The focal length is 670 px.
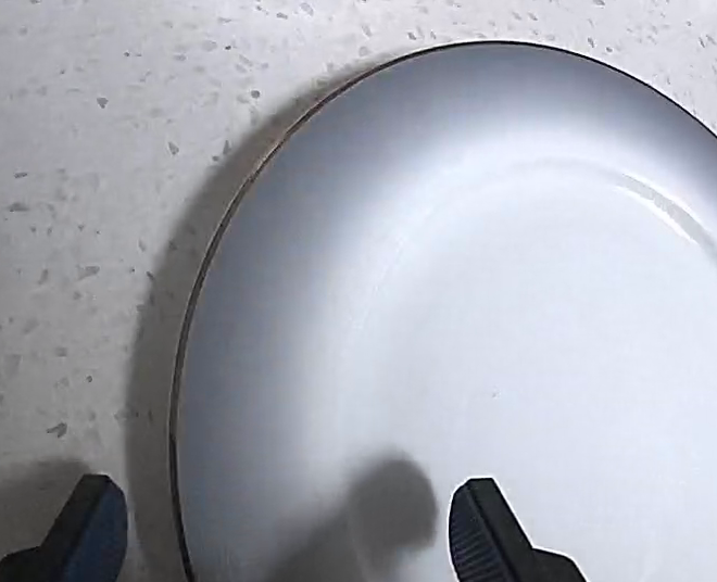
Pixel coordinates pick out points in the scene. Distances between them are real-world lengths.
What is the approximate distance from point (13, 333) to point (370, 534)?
0.08 meters

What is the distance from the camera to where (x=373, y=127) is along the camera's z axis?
0.14 metres

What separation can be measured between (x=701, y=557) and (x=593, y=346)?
66 mm

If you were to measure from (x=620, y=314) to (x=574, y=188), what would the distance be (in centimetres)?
3.5

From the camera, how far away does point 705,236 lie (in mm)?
178

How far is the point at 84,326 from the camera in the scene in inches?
5.06

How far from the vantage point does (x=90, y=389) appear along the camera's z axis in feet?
0.41

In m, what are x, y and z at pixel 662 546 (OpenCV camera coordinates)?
(0.079, 0.063, 0.148)

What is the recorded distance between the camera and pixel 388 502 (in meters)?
0.13

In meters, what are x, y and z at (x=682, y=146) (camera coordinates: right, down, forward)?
(0.099, -0.044, 0.183)

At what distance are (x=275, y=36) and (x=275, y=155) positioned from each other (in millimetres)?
48

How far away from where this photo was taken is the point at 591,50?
19.6 cm

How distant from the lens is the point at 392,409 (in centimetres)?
13.5

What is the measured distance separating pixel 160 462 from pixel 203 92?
8.7 centimetres

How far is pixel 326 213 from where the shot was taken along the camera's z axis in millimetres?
137

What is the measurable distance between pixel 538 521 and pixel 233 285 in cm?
8.5

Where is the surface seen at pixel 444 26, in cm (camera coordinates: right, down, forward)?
(2.6, -7.6, 18.1)

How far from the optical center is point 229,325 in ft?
0.41
